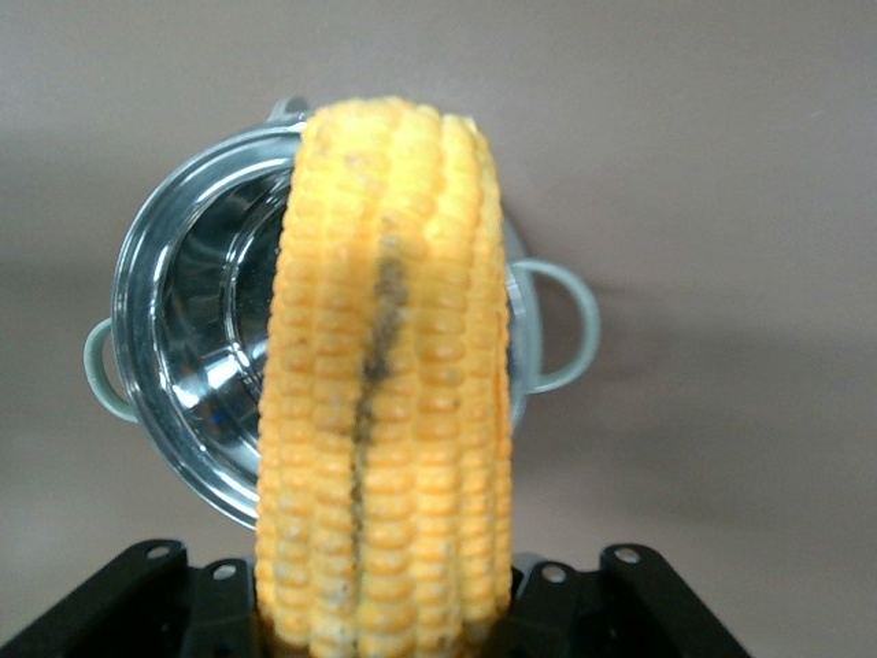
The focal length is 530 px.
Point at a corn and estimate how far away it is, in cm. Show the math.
Position in the image: (385, 521)
Edges: (265, 377), (506, 377)
Size in the image = 506 − 265 = 241 px
Real size ≈ 4.4 cm
Depth = focal length × real size ÷ size in the image = 530 × 4.4 ÷ 241 = 9.7 cm
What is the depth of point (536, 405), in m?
0.417
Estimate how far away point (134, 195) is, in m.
0.434
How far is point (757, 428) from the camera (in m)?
0.392
